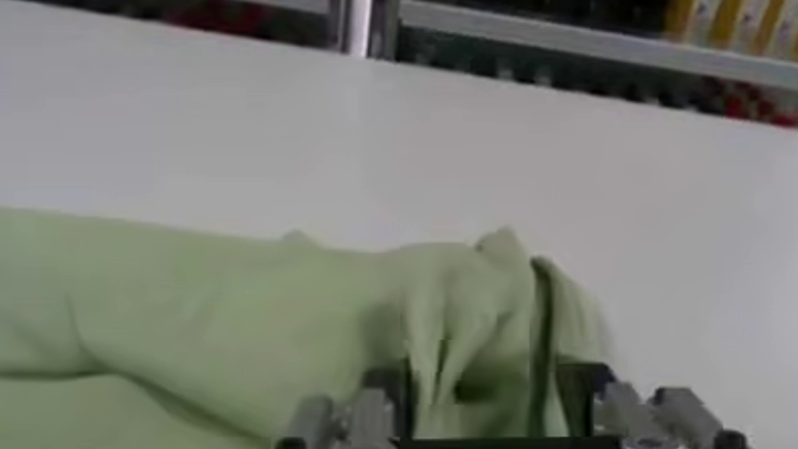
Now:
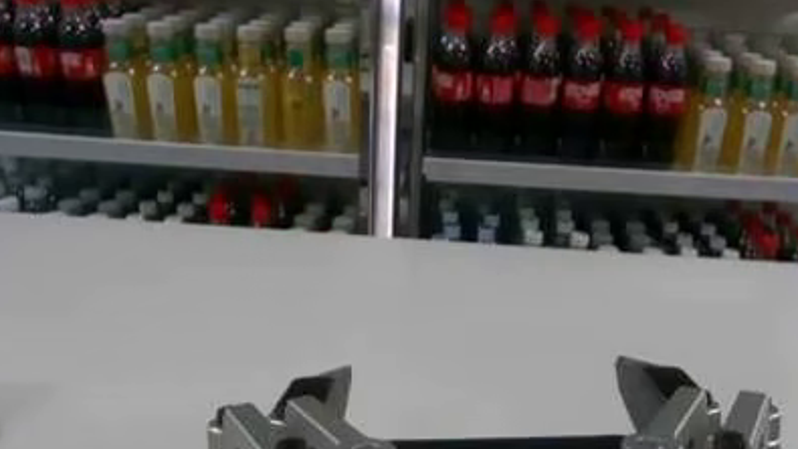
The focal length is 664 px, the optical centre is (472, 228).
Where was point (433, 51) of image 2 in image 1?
out of view
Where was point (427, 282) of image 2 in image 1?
[386, 102]
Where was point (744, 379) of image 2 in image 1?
[706, 224]
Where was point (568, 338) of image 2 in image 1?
[529, 169]
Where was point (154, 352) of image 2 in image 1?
[76, 137]
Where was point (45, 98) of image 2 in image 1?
out of view
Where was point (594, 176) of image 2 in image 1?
[579, 38]
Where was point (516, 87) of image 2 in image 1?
out of view
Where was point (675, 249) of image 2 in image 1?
hidden
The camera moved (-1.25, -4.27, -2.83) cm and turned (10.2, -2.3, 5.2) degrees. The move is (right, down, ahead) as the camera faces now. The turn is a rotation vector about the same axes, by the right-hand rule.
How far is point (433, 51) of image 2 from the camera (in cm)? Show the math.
Same point in image 1: out of view, so can't triangulate
Depth by eye ≈ 108.0 cm
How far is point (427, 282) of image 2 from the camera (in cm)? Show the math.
Same point in image 1: (386, 102)
Lens distortion: small
Without the rotation = (386, 102) rotated by (-10.2, 2.3, -5.2) degrees = (409, 229)
Disparity in y = 229 - 282 = -53 px
Pixels from centre = 229 - 228 = 1 px
Depth = (focal length × move down - pixels from centre × move ahead) / disparity = (664 × (-4.27) - 1 × (-2.83)) / (-53) = (-2835.28 - (-2.83)) / (-53) = -2832.45 / (-53) = 53.4 cm
